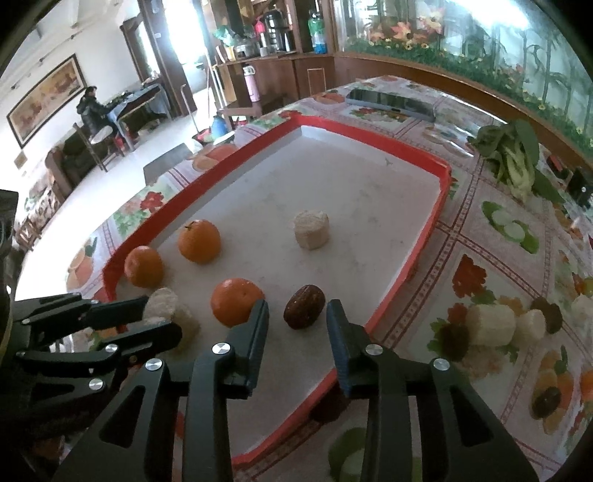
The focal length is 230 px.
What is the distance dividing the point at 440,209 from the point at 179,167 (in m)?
0.300

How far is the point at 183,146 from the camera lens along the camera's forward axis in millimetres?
957

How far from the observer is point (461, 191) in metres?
0.189

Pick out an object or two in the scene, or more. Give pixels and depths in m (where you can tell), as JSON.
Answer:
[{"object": "person", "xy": [91, 108]}, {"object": "brown date", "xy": [304, 306], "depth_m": 0.131}, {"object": "red-rimmed white tray", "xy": [443, 178]}]

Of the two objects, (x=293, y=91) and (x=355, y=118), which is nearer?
(x=355, y=118)

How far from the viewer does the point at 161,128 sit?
2.668 metres

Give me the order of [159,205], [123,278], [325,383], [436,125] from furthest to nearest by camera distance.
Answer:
1. [436,125]
2. [159,205]
3. [123,278]
4. [325,383]

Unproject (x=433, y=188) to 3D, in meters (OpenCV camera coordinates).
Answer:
(0.135, -0.057, 0.189)

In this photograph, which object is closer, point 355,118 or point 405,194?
point 405,194

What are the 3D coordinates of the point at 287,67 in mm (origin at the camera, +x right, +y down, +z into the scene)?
(-46, -1074, 1048)

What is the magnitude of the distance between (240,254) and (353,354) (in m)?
0.125

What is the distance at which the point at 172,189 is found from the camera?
0.798ft

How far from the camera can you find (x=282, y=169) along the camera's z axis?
23.4 centimetres

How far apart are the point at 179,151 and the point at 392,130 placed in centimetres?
98.7

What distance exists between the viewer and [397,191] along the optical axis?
195 mm

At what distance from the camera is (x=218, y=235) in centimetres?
17.3

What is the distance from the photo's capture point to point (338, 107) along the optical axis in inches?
12.88

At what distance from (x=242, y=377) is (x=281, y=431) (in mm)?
47
